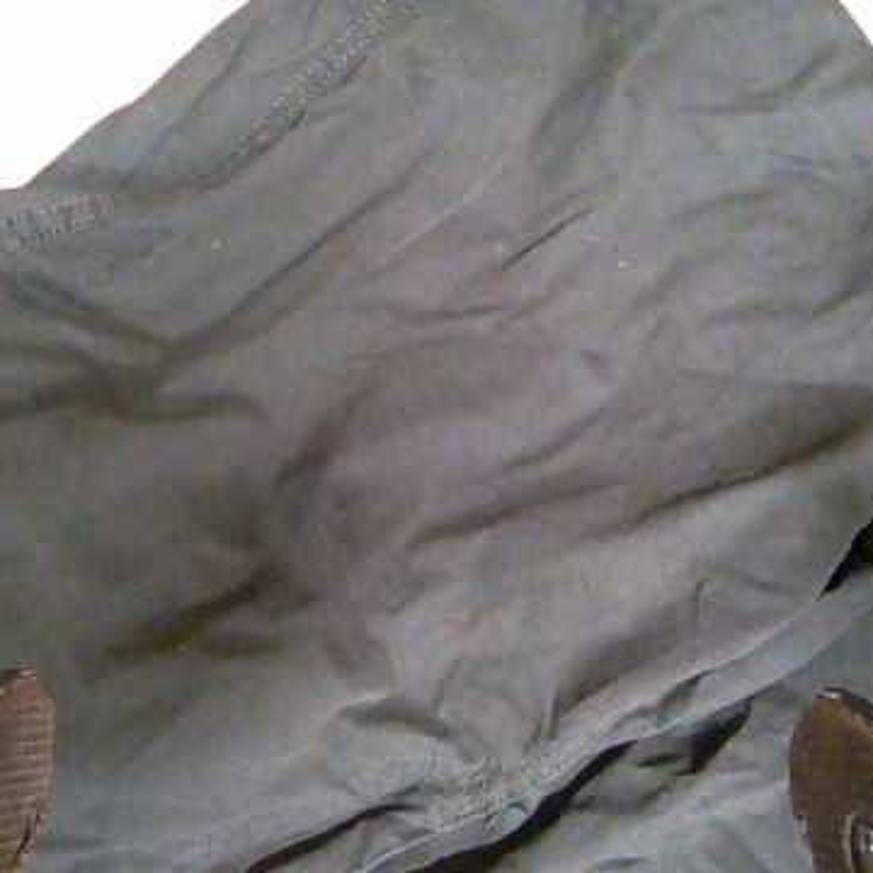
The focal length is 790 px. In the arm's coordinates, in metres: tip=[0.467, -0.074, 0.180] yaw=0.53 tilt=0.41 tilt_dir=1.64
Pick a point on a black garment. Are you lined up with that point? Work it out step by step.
Black garment: pixel (367, 425)
Where the gripper would land: (323, 487)
Gap right in the image ≈ 0.015 m
Gap up in the image ≈ 0.022 m
Image right, in the arm's axes = (cos(yaw), sin(yaw)) = (cos(0.53), sin(0.53)) = (0.863, 0.506)
Image up, in the arm's axes = (-sin(yaw), cos(yaw)) = (-0.506, 0.863)
Move = gap right * image right + gap up * image up = 0.015 * (0.863, 0.506) + 0.022 * (-0.506, 0.863) = (0.002, 0.027) m
Goal = tip + move = (0.467, -0.074) + (0.002, 0.027) = (0.469, -0.047) m
Length of the move = sqrt(0.002^2 + 0.027^2) = 0.027 m
Lined up (within 0.02 m)? 0.027 >= 0.02, so no
